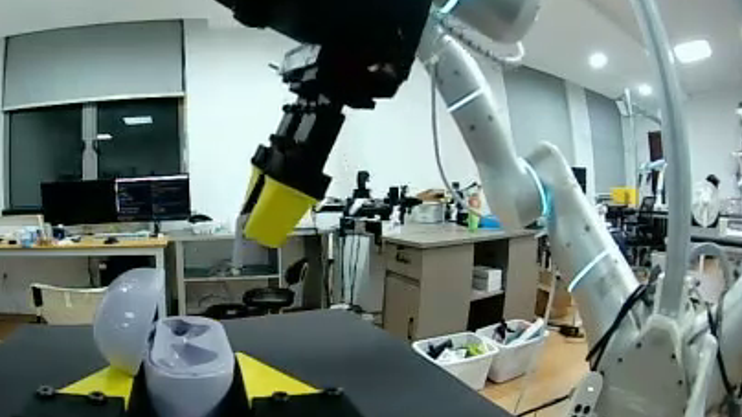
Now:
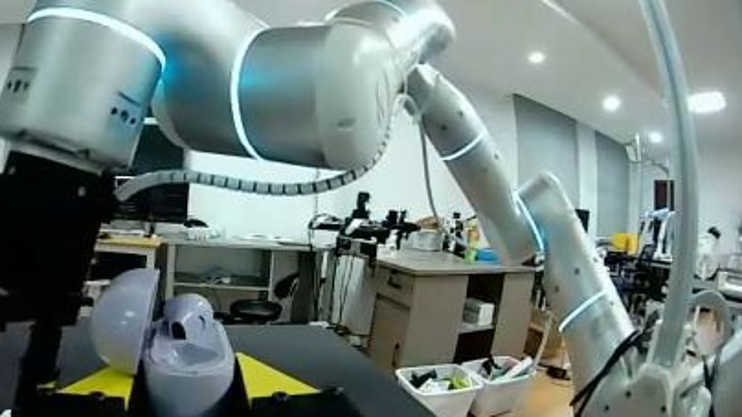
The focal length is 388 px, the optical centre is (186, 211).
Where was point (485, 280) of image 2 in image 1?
[491, 246]
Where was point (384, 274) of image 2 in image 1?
[391, 250]
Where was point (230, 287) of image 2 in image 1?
[240, 278]
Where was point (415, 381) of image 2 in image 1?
[433, 352]
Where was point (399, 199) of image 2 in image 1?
[397, 174]
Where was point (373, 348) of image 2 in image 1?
[388, 323]
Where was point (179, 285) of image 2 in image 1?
[189, 281]
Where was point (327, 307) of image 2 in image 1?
[338, 288]
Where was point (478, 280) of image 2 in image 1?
[484, 247]
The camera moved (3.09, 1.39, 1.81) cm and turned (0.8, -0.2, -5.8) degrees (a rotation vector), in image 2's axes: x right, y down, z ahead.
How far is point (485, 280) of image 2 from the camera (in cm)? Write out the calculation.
Match in image 1: (491, 246)
Lens distortion: too large to triangulate
Estimated depth ≈ 173.9 cm
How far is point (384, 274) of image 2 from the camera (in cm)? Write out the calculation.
Match in image 1: (391, 250)
Lens distortion: too large to triangulate
Estimated depth ≈ 183.7 cm
